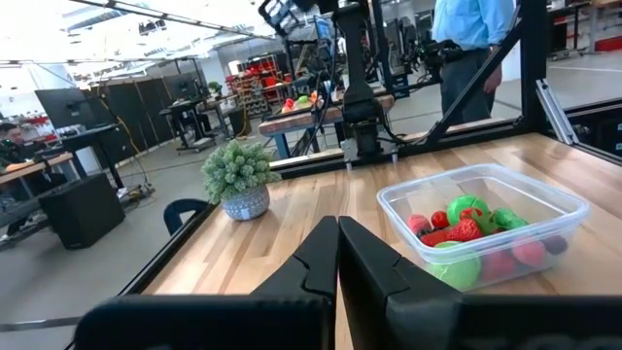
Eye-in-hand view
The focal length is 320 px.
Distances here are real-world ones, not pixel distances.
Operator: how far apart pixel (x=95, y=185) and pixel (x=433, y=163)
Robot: 3.3 m
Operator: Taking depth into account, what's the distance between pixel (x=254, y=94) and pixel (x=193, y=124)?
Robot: 1.0 m
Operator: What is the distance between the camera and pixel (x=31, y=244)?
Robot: 3.2 m
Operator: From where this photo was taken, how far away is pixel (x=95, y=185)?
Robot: 3.0 m
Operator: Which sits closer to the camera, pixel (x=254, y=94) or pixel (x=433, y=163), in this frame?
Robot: Pixel (x=433, y=163)
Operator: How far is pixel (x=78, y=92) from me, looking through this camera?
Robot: 3.5 m
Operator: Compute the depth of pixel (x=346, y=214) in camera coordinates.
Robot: 0.5 m
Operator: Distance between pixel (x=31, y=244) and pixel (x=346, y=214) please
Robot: 4.0 m
